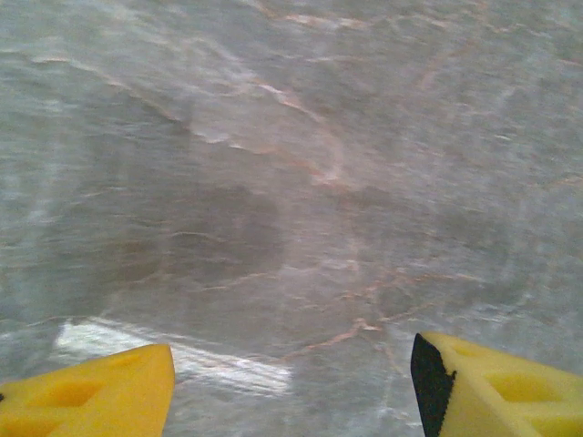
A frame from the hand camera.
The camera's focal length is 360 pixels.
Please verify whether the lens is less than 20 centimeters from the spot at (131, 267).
Yes.
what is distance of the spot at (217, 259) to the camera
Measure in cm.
12.5
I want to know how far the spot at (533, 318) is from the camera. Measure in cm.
20.1
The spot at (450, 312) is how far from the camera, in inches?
6.9
